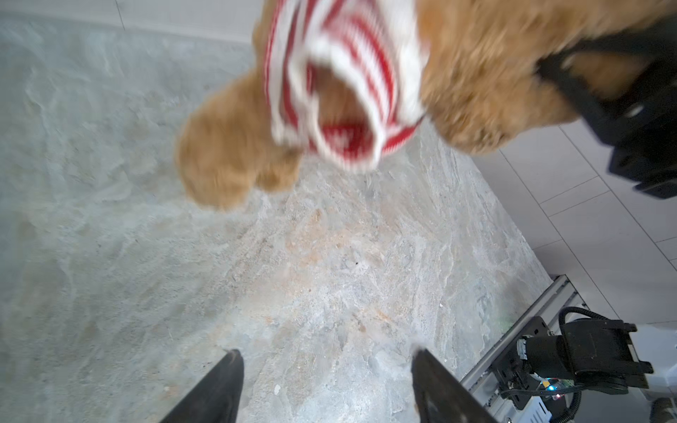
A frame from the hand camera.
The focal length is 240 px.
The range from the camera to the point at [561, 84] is 14 centimetres.
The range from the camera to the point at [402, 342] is 37 centimetres.
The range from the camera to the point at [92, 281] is 26 centimetres.
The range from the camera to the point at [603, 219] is 55 centimetres.
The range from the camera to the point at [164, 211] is 31 centimetres.
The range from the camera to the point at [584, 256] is 59 centimetres.
